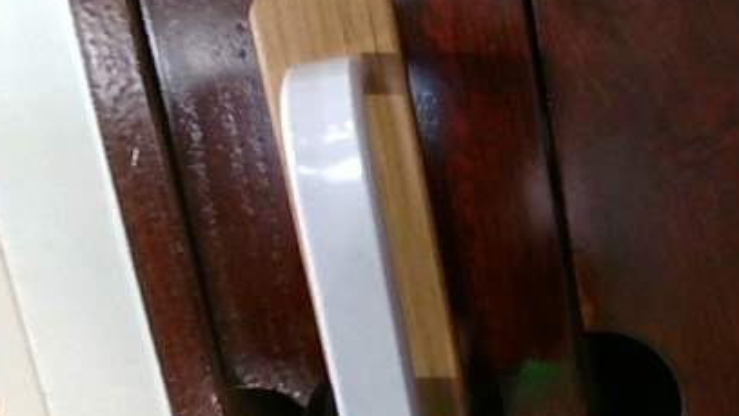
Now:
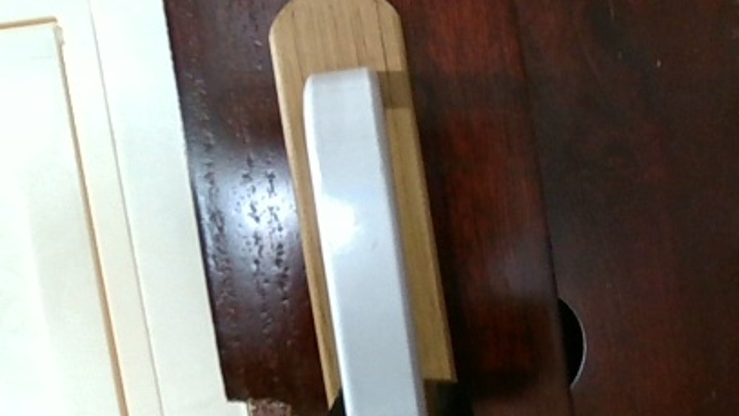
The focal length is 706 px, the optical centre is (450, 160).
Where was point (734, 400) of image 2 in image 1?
out of view
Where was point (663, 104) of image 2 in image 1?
out of view
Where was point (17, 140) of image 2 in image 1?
out of view
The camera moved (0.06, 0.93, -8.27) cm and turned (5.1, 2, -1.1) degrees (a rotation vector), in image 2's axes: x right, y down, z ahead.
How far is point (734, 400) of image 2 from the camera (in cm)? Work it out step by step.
In image 1: out of view, so can't triangulate
Depth ≈ 24.2 cm
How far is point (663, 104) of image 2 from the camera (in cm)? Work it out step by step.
In image 1: out of view, so can't triangulate
Depth ≈ 23.3 cm
